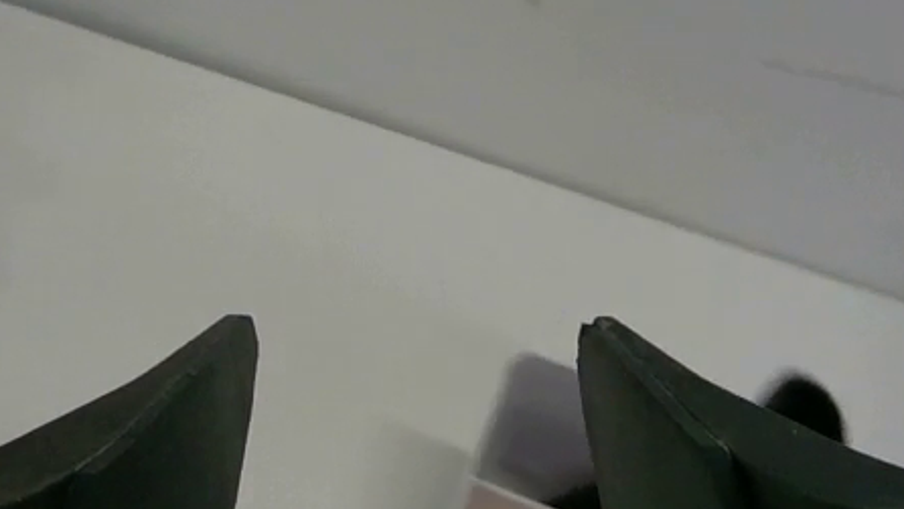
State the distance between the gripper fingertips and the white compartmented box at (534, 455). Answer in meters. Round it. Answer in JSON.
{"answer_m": 0.21}
